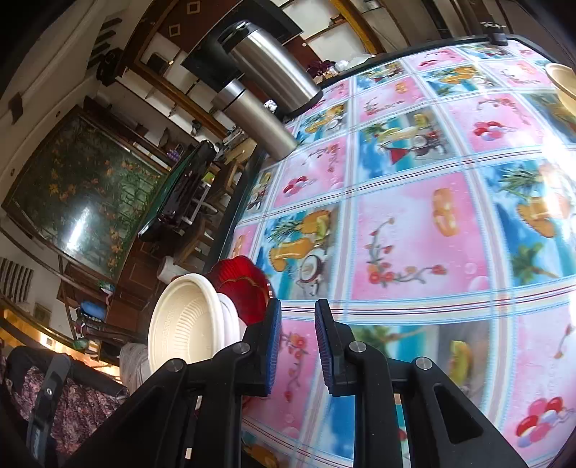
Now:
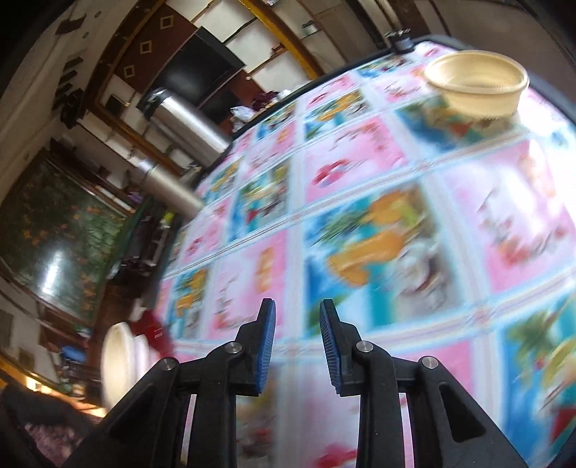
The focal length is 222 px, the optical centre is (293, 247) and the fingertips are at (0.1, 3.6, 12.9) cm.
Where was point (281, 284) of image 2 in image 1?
[474, 229]
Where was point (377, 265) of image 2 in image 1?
[557, 222]
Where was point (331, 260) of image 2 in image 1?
[519, 211]
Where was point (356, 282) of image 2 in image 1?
[545, 234]
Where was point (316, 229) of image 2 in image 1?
[497, 178]
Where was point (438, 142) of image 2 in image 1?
[566, 133]
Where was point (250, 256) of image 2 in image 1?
[412, 195]
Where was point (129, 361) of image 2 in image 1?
[214, 319]
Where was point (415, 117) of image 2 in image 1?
[541, 106]
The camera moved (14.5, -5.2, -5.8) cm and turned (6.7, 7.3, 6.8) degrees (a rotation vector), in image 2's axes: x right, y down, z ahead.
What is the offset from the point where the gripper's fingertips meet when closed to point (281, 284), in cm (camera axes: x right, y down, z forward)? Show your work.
Match in image 1: (474, 229)
Lens distortion: too large to triangulate
Depth by eye ≈ 22.0 cm
Right of the camera = (x - centre x) * depth / focal length = (281 - 293) * 22.0 / 222 = -1.2 cm
Down from the camera = (y - centre y) * depth / focal length = (284 - 247) * 22.0 / 222 = 3.7 cm
From the fingertips = (right, down, depth) - fingertips = (-1.2, 3.7, 22.0) - (0.1, 3.6, 12.9) = (-1.3, 0.1, 9.1) cm
Would closing now pinch that exact spot? no
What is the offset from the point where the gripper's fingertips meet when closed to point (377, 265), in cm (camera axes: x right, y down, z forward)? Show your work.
Match in image 1: (557, 222)
Lens distortion: too large to triangulate
Depth by eye ≈ 16.9 cm
Right of the camera ≈ 6.7 cm
Down from the camera ≈ 1.5 cm
From the fingertips = (right, down, depth) - fingertips = (6.7, 1.5, 16.9) - (0.1, 3.6, 12.9) = (6.6, -2.1, 4.0) cm
Would closing now pinch that exact spot? no
